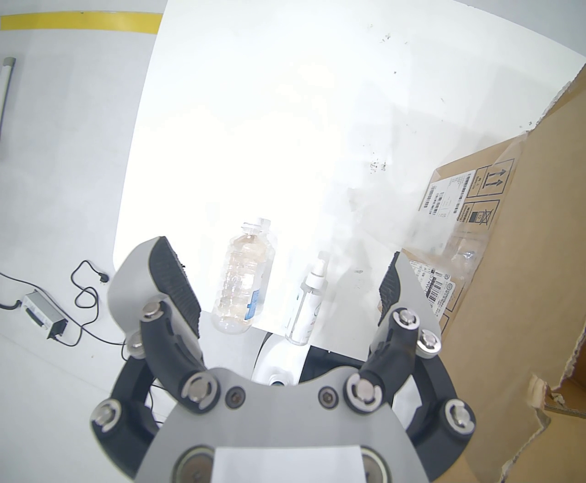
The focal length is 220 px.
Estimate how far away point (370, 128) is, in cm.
32.4
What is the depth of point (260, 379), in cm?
69.7
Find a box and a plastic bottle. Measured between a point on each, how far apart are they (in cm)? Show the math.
Box: at (503, 276), depth ≈ 13.2 cm
Plastic bottle: at (235, 307), depth ≈ 32.6 cm
Gap across the image ≈ 22.8 cm
Depth gap = 32.6 - 13.2 = 19.4 cm
Straight-line distance = √(gap across the image² + depth gap²) = √(22.8² + 19.4²) = 29.9 cm
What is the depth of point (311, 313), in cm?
33.4
